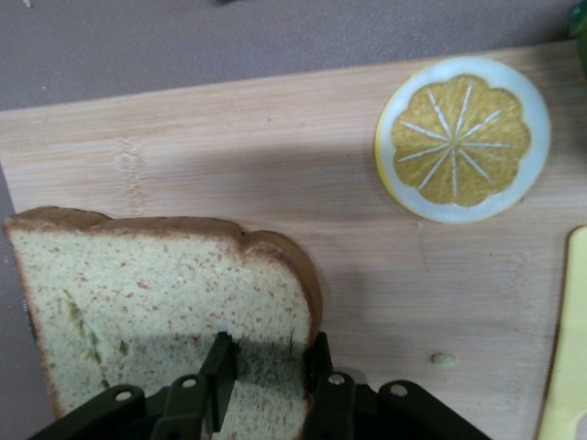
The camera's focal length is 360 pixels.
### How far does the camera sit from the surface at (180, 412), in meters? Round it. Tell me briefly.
It's about 0.10 m away.

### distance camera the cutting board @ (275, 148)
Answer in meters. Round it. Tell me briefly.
The cutting board @ (275, 148) sits about 0.14 m away.

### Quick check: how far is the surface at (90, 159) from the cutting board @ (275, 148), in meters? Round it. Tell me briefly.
I'd say 0.09 m.

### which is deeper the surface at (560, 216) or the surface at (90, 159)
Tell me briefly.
The surface at (90, 159).

